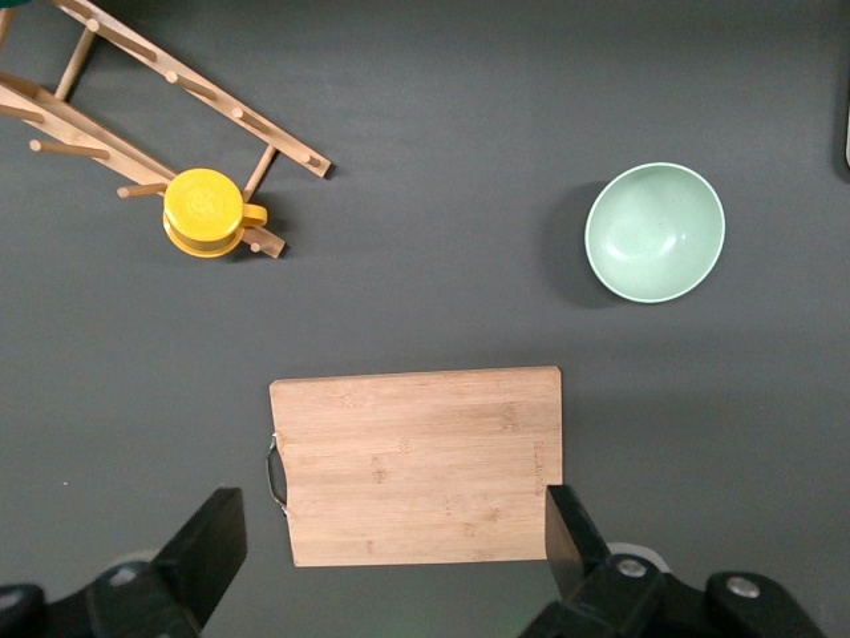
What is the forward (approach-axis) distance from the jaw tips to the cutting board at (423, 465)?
roughly 42.4 centimeters
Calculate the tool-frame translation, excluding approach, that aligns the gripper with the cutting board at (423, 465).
0.3 centimeters right / 14.0 centimeters down
